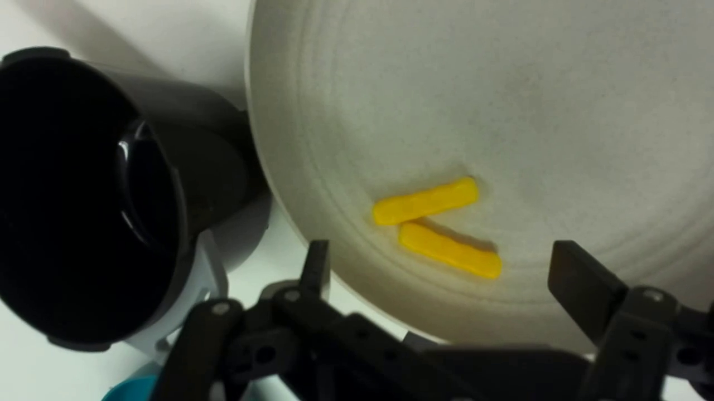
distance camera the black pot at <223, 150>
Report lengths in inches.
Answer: 6.8 inches
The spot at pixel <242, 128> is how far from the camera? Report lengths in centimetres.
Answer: 19.6 centimetres
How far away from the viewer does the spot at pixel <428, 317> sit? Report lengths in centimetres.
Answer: 19.0 centimetres
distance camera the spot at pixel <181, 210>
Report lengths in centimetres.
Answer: 13.6 centimetres
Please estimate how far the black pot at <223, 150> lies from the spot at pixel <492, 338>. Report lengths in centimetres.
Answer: 14.8 centimetres
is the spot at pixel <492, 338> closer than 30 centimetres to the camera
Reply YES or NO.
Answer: YES
